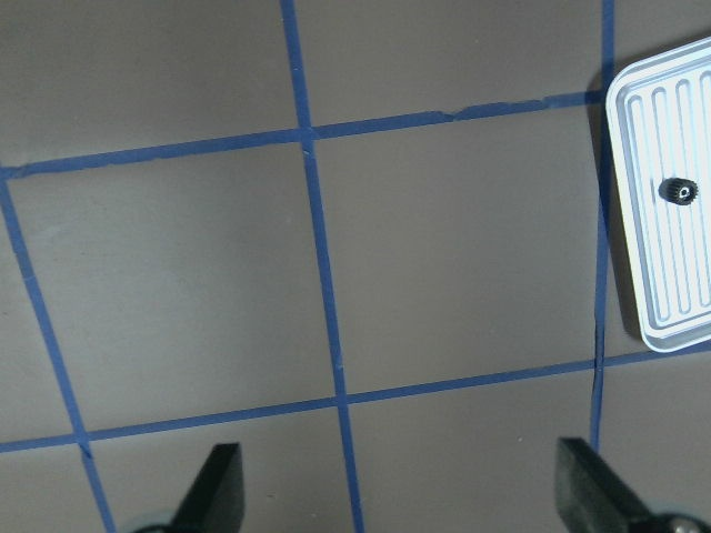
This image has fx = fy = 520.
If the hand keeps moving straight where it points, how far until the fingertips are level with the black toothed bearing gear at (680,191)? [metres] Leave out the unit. 0.275
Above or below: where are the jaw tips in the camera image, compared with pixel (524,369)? below
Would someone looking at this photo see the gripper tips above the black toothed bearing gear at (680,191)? no
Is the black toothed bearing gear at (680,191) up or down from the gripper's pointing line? up
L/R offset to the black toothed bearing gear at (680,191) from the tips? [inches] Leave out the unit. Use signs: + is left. -9.9
